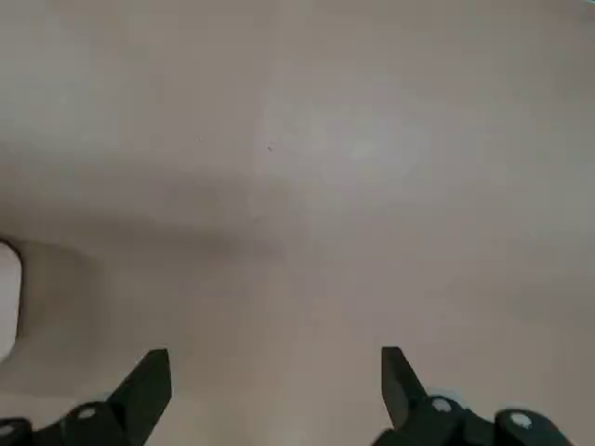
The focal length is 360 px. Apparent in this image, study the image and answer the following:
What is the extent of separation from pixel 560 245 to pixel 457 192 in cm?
18.6

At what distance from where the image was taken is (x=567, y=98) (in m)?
0.51

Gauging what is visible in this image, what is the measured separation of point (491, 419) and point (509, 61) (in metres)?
0.56

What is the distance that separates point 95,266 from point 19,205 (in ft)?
0.43

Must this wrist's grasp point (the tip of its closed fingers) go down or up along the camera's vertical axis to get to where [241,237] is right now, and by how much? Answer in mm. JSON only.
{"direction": "up", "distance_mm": 36}

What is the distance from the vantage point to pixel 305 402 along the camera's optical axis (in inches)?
23.00

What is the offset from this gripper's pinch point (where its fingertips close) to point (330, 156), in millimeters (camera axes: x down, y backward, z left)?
(-152, -361, -54)

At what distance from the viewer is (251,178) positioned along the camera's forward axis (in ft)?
1.70

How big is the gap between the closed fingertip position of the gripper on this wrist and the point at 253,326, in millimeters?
419

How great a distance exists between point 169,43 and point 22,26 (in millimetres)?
187

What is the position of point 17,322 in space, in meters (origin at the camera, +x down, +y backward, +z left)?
(0.148, -0.539, 0.425)

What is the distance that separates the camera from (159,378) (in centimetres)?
13.2

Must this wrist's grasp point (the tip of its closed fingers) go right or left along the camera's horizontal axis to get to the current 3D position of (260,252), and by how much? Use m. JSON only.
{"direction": "left", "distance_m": 0.048}

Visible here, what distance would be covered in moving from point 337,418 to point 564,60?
63.7 cm

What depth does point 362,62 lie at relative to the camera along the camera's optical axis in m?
0.49

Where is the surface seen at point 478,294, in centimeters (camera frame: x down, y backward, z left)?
(10.8, -55.6, -27.9)

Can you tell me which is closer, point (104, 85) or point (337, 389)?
point (104, 85)

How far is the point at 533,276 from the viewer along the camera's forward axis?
0.55 metres

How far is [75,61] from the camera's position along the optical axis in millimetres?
477

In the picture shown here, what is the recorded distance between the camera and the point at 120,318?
0.55 m

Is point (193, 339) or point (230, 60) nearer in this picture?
point (230, 60)

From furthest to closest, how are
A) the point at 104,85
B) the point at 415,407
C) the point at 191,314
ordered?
the point at 191,314 > the point at 104,85 > the point at 415,407

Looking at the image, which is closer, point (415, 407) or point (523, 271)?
point (415, 407)

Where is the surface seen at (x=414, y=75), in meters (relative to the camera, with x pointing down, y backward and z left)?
(-0.206, -0.494, -0.159)

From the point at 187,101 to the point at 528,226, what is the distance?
0.53 meters

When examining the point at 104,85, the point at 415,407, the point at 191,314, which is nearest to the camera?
the point at 415,407

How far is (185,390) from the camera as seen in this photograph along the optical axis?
57.1 cm
